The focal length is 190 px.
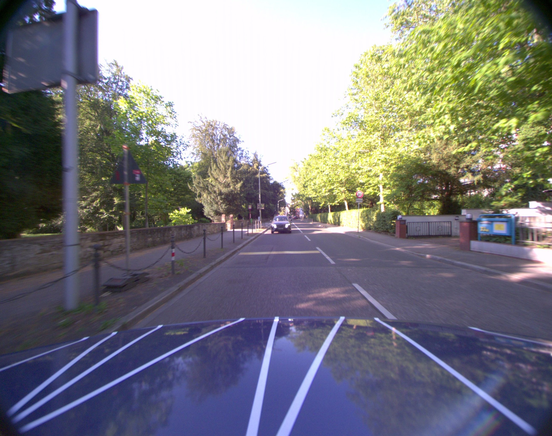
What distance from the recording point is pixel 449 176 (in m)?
13.4

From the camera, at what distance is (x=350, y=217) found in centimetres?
2128

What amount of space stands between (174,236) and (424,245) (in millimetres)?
13101

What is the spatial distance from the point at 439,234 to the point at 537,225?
5.86 m

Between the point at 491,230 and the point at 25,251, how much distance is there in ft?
45.3

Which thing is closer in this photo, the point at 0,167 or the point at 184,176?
the point at 0,167

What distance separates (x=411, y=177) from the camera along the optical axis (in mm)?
12797

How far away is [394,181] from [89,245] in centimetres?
1613

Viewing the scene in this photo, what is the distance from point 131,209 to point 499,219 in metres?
35.8

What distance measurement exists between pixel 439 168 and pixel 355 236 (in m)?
7.13

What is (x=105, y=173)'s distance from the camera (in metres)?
24.9

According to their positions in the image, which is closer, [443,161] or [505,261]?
[505,261]

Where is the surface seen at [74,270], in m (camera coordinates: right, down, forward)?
(-5.89, 1.44, 5.62)

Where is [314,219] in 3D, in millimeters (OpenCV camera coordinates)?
(9705, -280, 50724)

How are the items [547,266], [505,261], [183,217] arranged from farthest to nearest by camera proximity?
1. [183,217]
2. [505,261]
3. [547,266]

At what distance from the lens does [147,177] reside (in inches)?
1079

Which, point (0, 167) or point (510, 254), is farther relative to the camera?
point (510, 254)

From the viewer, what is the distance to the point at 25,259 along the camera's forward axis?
181 inches

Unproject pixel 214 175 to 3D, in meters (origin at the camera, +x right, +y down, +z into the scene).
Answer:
(-7.81, -5.55, 24.01)

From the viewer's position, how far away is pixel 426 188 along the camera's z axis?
12.6 meters

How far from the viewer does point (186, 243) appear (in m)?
11.4

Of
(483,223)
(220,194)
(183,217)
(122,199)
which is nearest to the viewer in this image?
(122,199)

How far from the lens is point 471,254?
745 centimetres
